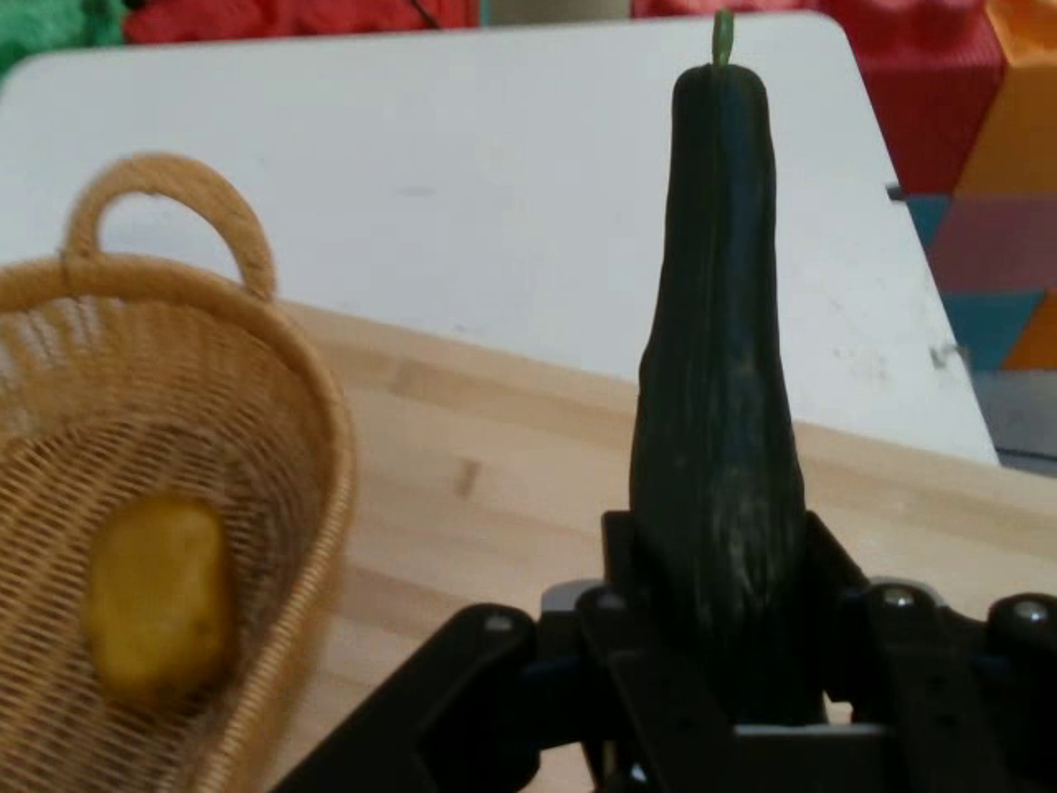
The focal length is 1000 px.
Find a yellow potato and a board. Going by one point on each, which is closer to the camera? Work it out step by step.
Yellow potato: pixel (154, 605), depth ≈ 38.4 cm
Board: pixel (494, 496), depth ≈ 47.8 cm
Depths: 38.4 < 47.8
Answer: yellow potato
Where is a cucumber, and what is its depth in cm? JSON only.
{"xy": [720, 412], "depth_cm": 16.7}
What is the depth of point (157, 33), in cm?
83.3
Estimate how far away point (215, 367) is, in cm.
49.4
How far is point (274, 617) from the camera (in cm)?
42.9
